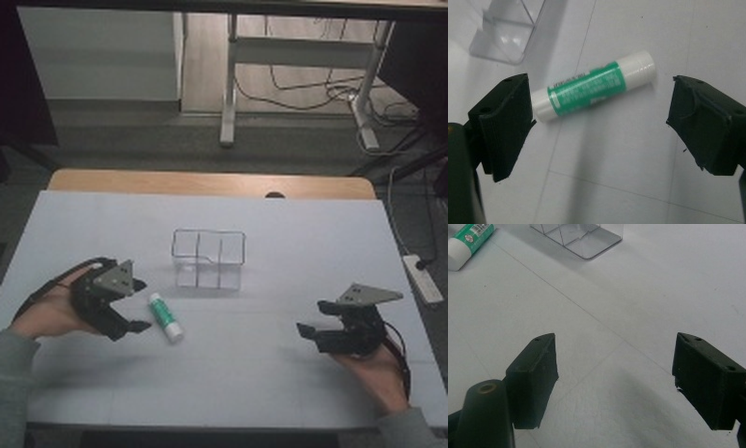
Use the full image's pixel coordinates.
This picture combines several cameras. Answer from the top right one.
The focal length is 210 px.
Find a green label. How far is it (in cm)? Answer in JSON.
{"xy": [593, 84], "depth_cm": 15.4}
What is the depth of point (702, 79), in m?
0.169
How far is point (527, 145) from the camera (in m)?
0.172
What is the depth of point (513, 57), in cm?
19.6
